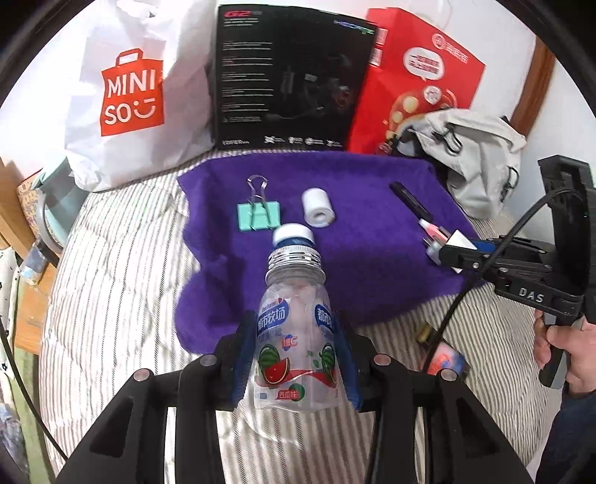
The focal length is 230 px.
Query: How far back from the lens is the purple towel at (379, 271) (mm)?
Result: Approx. 221 millimetres.
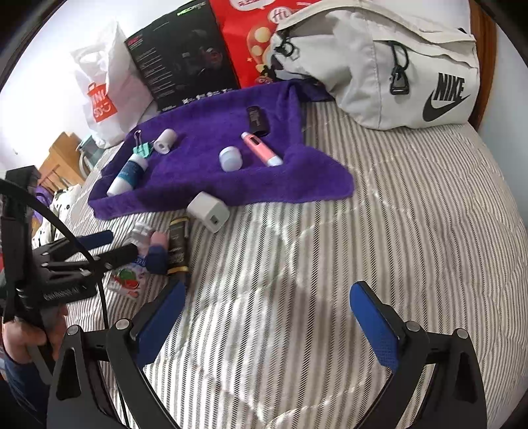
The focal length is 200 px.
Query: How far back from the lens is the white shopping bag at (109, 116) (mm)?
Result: Approx. 309 millimetres.
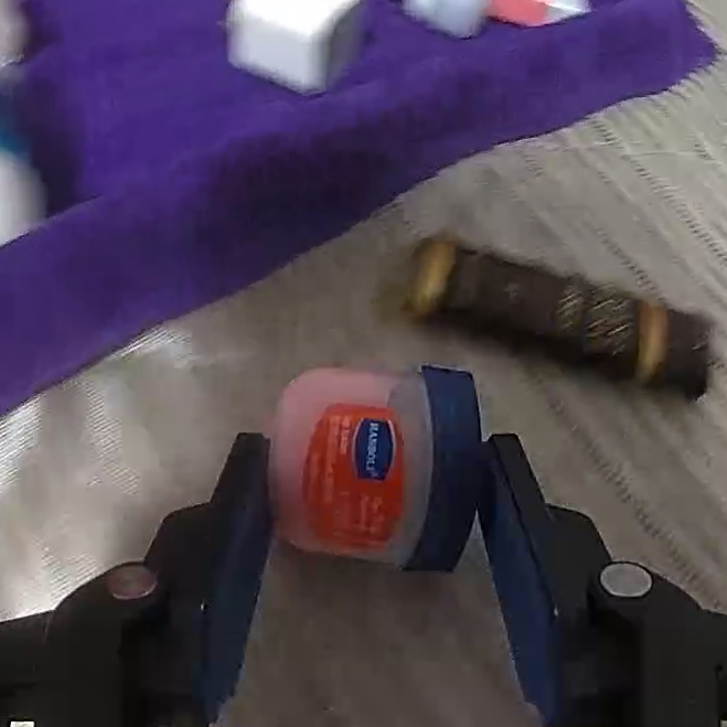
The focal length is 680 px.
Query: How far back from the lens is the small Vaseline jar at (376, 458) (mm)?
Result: Approx. 107 millimetres.
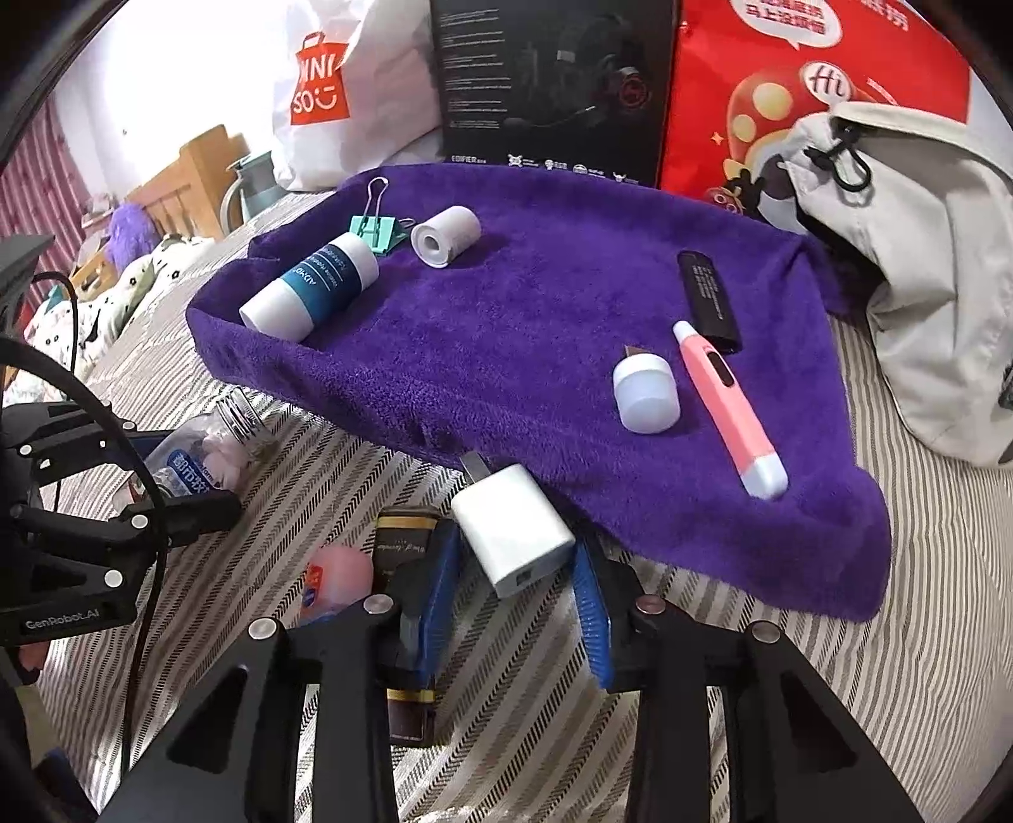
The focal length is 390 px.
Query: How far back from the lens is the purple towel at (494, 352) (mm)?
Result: Approx. 168 millimetres.
